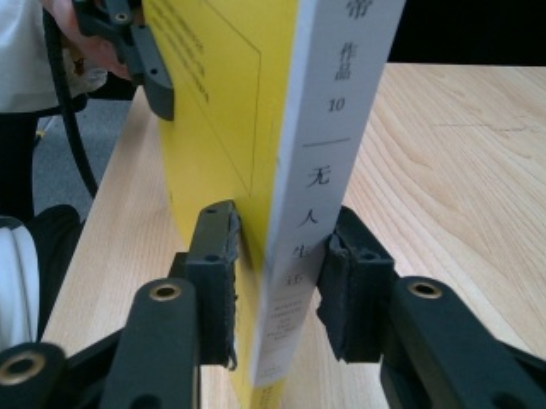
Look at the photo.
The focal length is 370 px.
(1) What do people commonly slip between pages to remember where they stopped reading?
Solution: A bookmark
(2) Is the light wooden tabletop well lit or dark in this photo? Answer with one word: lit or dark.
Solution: lit
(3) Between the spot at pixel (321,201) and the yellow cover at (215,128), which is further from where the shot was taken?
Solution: yellow cover at (215,128)
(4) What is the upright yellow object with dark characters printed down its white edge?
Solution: A book
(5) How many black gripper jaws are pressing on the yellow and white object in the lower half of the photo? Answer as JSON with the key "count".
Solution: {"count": 2}
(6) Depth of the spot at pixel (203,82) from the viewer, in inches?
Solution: 4
